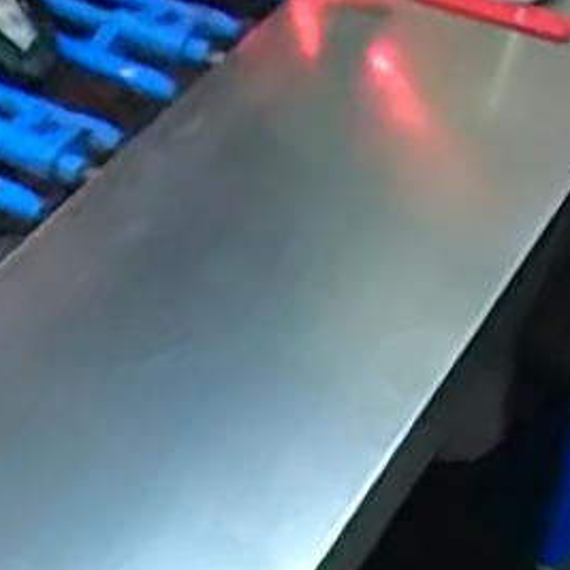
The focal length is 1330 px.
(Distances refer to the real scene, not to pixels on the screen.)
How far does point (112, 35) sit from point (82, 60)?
48 millimetres

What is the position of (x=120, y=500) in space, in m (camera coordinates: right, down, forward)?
(-0.080, 0.104, 0.639)

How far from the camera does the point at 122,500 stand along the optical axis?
63.9 cm

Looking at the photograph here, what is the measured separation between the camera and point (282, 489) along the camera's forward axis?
2.308 ft

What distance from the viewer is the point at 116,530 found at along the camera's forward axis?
631 millimetres

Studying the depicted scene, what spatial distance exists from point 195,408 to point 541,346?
0.685 m

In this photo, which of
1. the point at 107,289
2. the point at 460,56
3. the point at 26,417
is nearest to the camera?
the point at 26,417

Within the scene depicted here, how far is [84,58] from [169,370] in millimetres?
331

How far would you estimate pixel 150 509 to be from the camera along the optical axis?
64.5cm

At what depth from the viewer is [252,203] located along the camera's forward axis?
0.817 metres

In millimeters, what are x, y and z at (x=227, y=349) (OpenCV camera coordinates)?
(-32, 36, 745)

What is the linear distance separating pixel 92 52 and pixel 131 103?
0.152 ft

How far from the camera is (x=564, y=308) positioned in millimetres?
1305

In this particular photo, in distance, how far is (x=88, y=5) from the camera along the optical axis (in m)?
1.002

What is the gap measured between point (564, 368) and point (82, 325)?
75.9 centimetres

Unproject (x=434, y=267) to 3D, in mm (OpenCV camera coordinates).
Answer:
(107, -12, 955)

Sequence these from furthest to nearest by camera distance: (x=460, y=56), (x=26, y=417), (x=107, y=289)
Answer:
1. (x=460, y=56)
2. (x=107, y=289)
3. (x=26, y=417)

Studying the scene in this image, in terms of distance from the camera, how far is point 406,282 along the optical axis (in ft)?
2.995

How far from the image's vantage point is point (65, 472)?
62.3 centimetres

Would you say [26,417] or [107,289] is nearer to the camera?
[26,417]

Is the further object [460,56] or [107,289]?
[460,56]

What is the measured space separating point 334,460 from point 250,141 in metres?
0.227
